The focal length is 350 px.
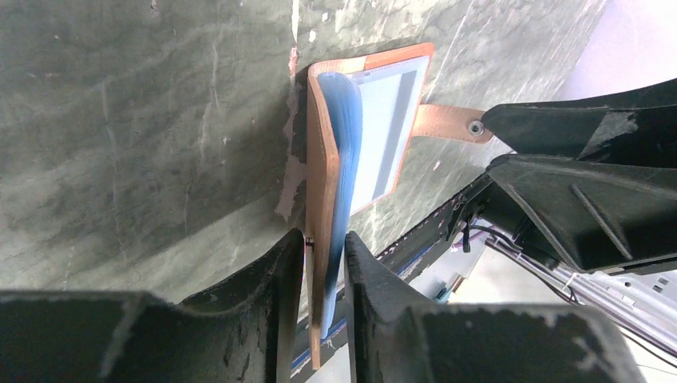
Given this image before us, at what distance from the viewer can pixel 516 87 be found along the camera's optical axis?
1.207 ft

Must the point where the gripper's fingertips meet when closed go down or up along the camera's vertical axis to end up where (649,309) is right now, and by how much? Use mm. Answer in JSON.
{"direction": "down", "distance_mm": 214}

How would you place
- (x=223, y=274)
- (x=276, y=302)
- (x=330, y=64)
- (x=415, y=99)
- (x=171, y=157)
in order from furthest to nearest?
(x=415, y=99)
(x=223, y=274)
(x=330, y=64)
(x=171, y=157)
(x=276, y=302)

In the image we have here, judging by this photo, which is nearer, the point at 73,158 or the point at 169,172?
the point at 73,158

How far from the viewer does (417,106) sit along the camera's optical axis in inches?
7.94

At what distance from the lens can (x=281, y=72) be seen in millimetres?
131

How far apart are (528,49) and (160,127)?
0.355 m

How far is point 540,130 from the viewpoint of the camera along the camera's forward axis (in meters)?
0.180

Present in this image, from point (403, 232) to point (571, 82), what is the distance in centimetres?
50.7

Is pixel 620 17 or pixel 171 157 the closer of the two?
pixel 171 157

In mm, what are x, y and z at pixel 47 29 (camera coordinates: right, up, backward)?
(-66, 37, -77)

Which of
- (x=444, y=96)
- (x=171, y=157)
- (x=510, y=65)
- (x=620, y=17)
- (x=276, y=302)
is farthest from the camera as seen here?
(x=620, y=17)

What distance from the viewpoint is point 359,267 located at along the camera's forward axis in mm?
99

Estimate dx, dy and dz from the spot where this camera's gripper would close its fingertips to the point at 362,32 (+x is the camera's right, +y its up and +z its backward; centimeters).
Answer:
(1.7, 8.9, -0.3)

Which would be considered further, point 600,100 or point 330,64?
point 600,100

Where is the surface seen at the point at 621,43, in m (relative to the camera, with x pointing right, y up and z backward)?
(0.460, 0.244, -0.552)

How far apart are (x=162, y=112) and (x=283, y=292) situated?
0.217 feet

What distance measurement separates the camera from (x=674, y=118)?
162mm

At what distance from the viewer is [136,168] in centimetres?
10.9

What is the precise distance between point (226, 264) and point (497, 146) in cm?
38.9

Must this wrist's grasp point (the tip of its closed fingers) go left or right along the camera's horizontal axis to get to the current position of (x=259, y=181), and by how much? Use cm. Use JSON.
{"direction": "left", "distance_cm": 2.9}

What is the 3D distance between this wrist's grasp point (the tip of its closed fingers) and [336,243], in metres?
0.026

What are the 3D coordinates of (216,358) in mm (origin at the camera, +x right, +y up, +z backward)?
(-19, -26, -53)

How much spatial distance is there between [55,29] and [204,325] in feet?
0.265

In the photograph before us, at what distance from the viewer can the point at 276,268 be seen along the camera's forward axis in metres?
0.097

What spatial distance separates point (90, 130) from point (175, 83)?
27 mm

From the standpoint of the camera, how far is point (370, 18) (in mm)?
151
